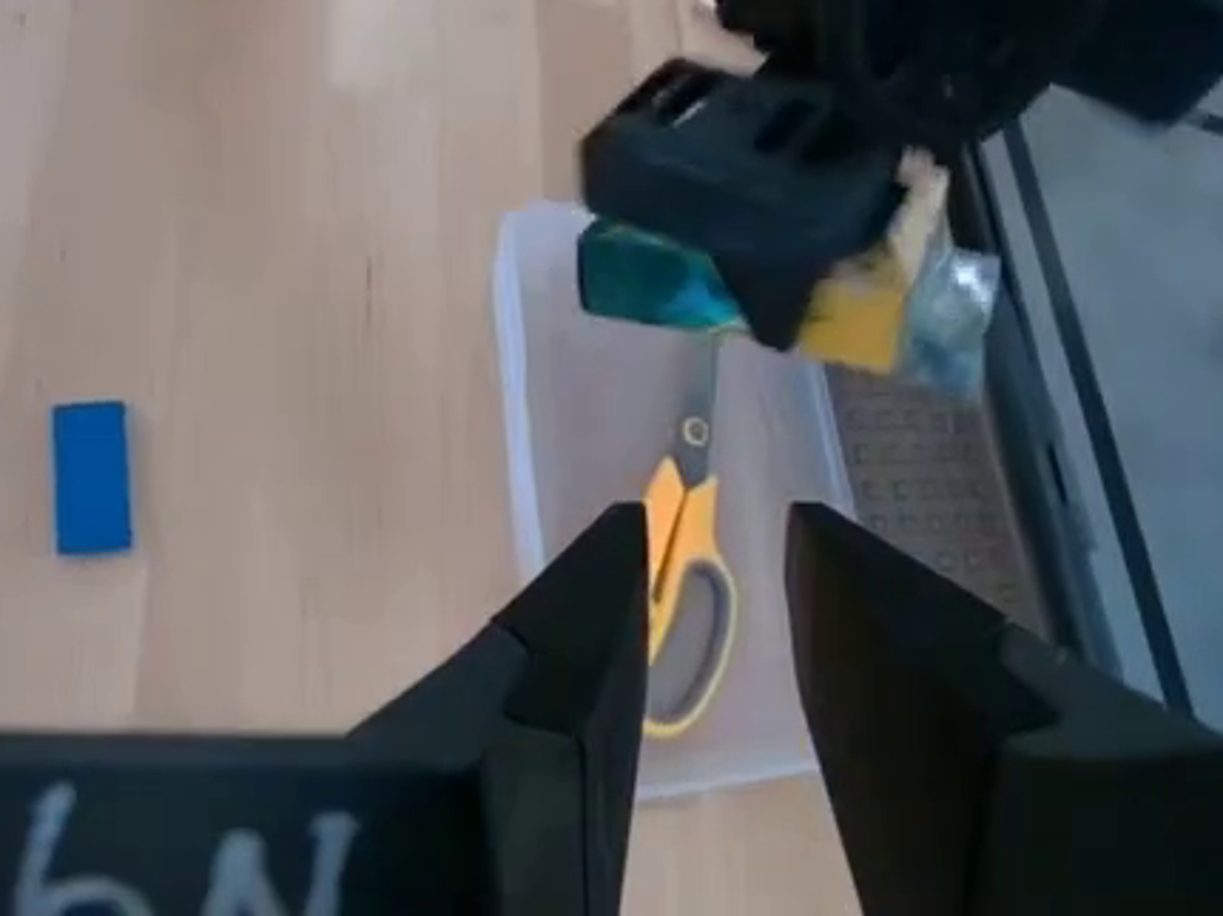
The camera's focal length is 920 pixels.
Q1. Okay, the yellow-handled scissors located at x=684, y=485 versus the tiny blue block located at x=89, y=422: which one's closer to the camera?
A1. The tiny blue block

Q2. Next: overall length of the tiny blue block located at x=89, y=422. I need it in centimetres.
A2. Approx. 4.9 cm

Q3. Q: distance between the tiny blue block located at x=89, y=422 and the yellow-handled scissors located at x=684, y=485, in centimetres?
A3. Approx. 21.5 cm

